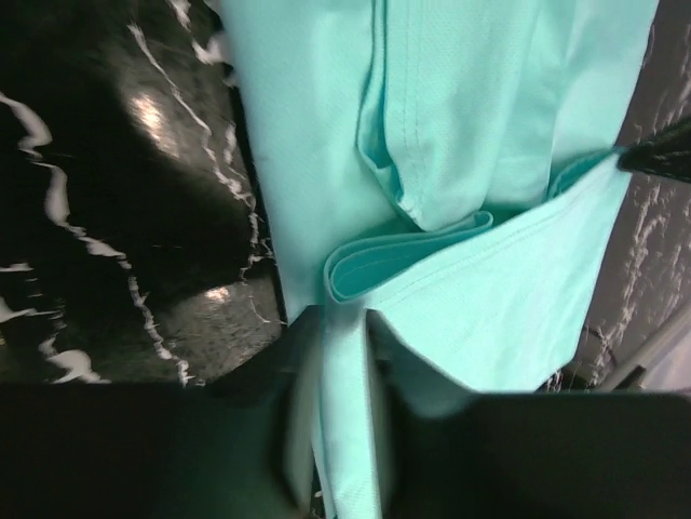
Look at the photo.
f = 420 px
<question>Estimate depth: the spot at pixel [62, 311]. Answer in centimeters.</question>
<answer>12.3 cm.</answer>
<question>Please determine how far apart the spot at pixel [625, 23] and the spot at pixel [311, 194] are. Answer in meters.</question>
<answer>0.198 m.</answer>
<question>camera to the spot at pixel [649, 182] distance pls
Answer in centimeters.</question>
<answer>34.3 cm.</answer>
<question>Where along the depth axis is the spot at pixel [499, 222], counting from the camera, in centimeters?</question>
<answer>20.3 cm.</answer>
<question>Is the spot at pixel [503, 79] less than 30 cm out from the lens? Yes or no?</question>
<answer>Yes.</answer>
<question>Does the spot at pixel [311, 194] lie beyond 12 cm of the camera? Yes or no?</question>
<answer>Yes.</answer>
